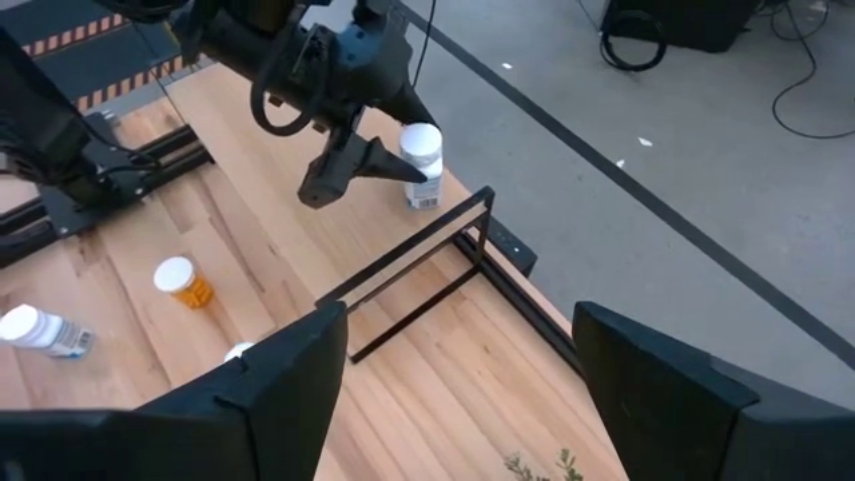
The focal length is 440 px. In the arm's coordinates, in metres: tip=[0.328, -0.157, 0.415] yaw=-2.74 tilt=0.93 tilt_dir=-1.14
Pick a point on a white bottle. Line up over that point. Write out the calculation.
White bottle: pixel (424, 167)
Going straight down, the gripper lands at: (448, 472)
Offset right in the picture ≈ -0.019 m
Offset up in the picture ≈ 0.236 m
Picture right, in the arm's axes = (cos(yaw), sin(yaw)) = (cos(-2.74), sin(-2.74)) = (-0.920, -0.391)
Picture up, in the arm's axes = (-sin(yaw), cos(yaw)) = (0.391, -0.920)
Move = offset right * picture right + offset up * picture up = -0.019 * (-0.920, -0.391) + 0.236 * (0.391, -0.920) = (0.110, -0.210) m
New position = tip + move = (0.328, -0.157) + (0.110, -0.210) = (0.438, -0.367) m
Length of the move = sqrt(0.110^2 + (-0.210)^2) = 0.237 m
Lined up already (within 0.02 m)? 0.237 >= 0.02, so no
